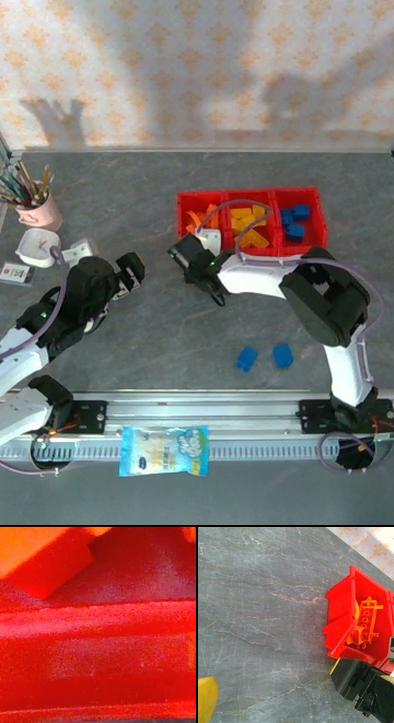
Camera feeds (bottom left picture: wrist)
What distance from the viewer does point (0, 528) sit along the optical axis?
7.5 centimetres

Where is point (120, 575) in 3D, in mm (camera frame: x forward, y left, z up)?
(103, -7, 14)

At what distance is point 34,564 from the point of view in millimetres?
78

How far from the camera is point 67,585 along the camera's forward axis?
105mm

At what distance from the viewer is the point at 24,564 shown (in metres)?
0.075

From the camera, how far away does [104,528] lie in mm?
66

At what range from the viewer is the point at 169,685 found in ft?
0.206

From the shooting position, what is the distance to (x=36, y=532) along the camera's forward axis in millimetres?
74

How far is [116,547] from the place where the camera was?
10.3 cm

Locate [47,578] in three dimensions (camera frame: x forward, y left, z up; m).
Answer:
(0.091, 0.013, 0.012)

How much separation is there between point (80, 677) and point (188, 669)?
0.018 meters

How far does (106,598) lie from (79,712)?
0.140 feet

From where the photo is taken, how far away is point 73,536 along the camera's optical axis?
7.9 centimetres

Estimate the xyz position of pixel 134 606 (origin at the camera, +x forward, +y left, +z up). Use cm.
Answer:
(5.7, -0.6, 0.3)
